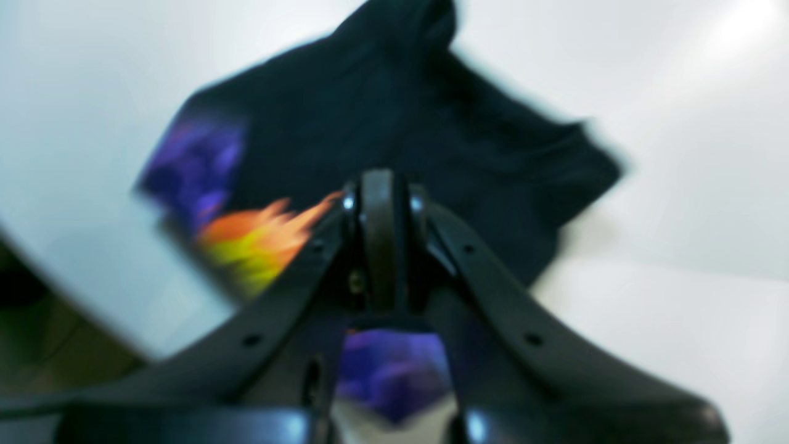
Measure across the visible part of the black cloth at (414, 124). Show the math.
Real size ≈ 27.8 cm
Endpoints: (228, 79), (618, 174)
Size in the image = √((618 − 228)² + (174 − 79)²) = 401 px
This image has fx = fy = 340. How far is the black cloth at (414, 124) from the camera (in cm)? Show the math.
Distance = focal length × real size ÷ size in the image = 340 × 27.8 ÷ 401 = 23.6 cm
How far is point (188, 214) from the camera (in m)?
0.209
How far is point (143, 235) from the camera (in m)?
0.209
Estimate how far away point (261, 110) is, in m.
0.227
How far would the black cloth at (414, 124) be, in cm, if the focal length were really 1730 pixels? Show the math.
Distance = focal length × real size ÷ size in the image = 1730 × 27.8 ÷ 401 = 119.9 cm
